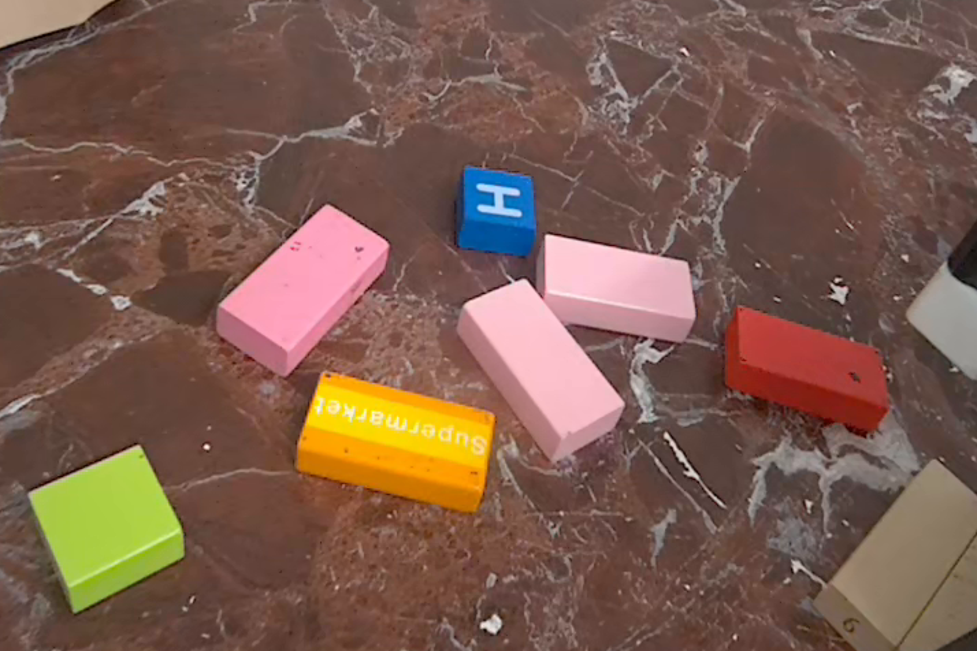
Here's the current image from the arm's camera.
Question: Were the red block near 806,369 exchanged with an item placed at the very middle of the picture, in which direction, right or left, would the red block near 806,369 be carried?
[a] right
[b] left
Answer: b

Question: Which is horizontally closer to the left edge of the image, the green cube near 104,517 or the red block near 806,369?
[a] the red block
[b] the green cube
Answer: b

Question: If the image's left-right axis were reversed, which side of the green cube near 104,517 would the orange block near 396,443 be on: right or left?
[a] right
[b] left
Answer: b

